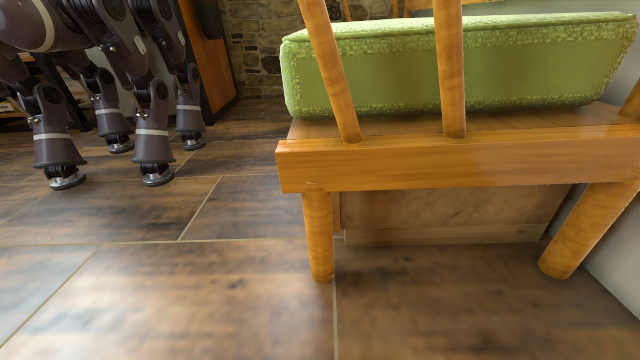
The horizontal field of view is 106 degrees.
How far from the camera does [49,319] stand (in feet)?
1.47

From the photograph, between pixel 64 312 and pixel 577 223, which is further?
pixel 64 312

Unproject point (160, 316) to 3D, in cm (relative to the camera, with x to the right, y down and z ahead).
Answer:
(-29.0, 24.8, 44.1)

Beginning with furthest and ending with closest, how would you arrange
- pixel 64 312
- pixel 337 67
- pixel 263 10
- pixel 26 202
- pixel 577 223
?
pixel 263 10, pixel 26 202, pixel 64 312, pixel 577 223, pixel 337 67

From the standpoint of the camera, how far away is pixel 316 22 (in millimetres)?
256

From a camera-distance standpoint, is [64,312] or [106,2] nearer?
[64,312]

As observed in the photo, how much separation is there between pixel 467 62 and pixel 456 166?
0.15 metres

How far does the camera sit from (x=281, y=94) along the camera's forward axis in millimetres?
1683

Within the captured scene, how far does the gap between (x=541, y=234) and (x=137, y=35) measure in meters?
1.11

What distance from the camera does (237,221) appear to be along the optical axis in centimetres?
64.5

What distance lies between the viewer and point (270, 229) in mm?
612

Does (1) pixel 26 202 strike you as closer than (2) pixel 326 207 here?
No

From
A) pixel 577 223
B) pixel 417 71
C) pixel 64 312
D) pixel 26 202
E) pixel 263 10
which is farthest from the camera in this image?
pixel 263 10

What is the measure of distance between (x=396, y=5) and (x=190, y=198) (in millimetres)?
1431

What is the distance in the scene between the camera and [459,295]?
442 mm

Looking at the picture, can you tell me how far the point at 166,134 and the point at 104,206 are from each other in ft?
0.93

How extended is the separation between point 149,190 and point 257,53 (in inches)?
45.04

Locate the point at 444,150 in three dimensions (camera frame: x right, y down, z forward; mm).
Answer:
(163, -39, 318)

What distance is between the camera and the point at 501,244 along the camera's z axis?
532mm

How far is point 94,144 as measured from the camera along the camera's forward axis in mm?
1164

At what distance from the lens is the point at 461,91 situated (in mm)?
293

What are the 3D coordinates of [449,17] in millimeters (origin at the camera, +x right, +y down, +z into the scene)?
(135, -169, 252)

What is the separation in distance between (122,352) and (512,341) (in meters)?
0.62
